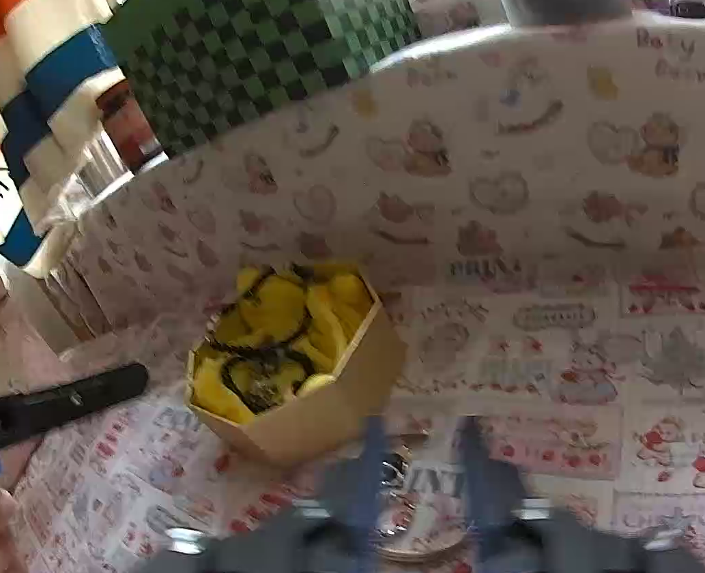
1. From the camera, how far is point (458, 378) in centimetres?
19.7
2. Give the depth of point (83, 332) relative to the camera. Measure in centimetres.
66.7
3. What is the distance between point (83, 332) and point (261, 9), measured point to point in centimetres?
69.6
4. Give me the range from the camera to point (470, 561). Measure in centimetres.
12.3
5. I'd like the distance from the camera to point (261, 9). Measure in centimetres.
19.0
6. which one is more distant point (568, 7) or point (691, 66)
point (568, 7)
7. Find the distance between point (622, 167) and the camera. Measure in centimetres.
18.7
